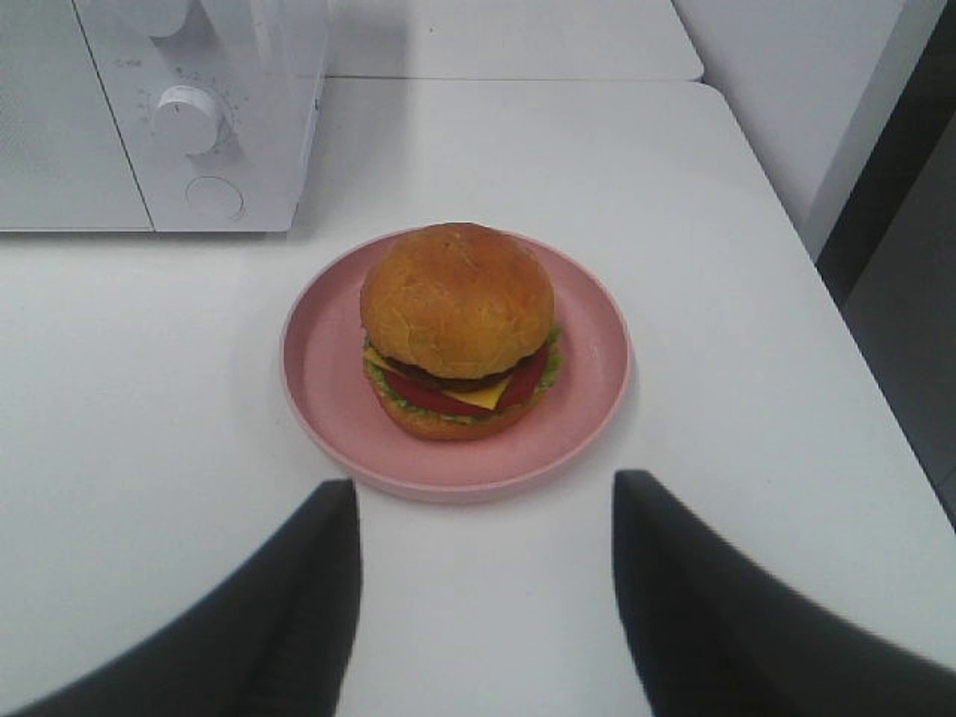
Query: Relative to the camera, what is the 3D location of the dial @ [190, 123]? Give three values in centimeters along the axes x right, y forward, z up.
Result: -16.7, 43.5, 12.0
Query: Camera-frame coordinates of the burger (x right, y forward, z up), in centimeters?
Result: -1.1, 36.5, 1.4
